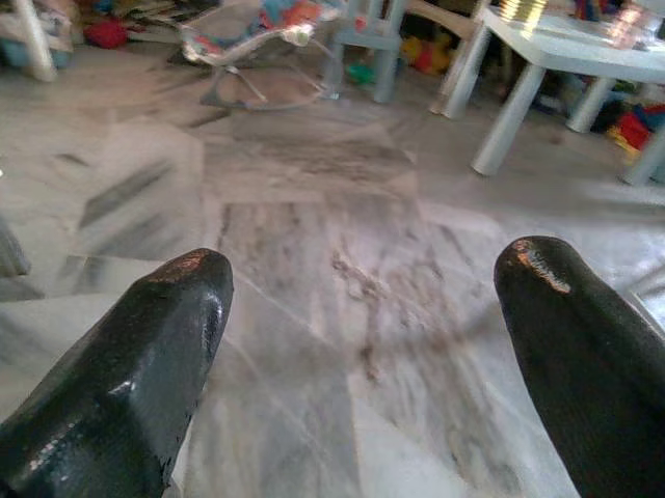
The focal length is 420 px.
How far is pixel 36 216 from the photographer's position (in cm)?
109.2

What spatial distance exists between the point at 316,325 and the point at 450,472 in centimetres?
40.3

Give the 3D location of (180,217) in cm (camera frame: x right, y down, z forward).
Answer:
(-42.2, -7.5, 116.5)

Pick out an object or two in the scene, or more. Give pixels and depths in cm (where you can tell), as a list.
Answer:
- baby bouncer [249,40]: 150.6 cm
- pale blue stool [364,40]

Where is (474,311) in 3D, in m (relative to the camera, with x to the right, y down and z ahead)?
(0.363, 0.173, 1.083)

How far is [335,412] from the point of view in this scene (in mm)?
847

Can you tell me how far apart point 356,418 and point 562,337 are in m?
0.840

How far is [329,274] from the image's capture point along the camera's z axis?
1.097m

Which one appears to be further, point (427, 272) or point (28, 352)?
point (427, 272)

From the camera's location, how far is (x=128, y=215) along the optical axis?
3.752ft

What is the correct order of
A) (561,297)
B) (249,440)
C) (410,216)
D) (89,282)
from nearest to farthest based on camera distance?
(561,297) < (249,440) < (89,282) < (410,216)

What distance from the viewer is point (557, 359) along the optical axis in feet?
0.247

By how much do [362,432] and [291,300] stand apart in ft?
1.121

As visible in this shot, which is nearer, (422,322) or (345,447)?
(345,447)

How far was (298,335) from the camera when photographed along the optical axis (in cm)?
95.5

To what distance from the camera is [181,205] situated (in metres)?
1.201

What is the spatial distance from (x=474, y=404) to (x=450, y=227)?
1.871 feet

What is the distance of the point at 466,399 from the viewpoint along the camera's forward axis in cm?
90.7
